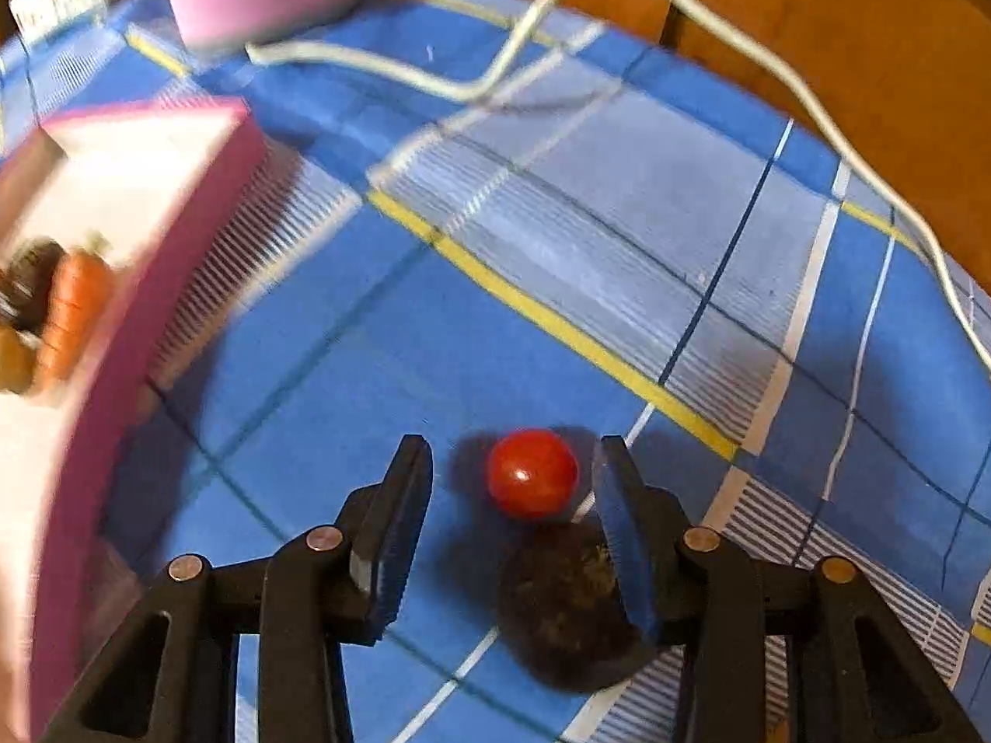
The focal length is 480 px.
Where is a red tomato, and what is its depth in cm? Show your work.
Location: (532, 472)
Edges: (483, 474), (580, 474)
Apparent size = 580 − 483 = 97 px
Physical size ≈ 2.6 cm
Depth = focal length × physical size ÷ apparent size = 480 × 2.6 ÷ 97 = 12.9 cm
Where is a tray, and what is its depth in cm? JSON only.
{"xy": [165, 276], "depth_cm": 13.4}
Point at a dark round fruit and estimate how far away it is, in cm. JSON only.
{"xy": [565, 606], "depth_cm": 9.8}
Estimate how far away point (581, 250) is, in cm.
17.9
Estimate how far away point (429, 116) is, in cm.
20.7
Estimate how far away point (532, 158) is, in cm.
20.0
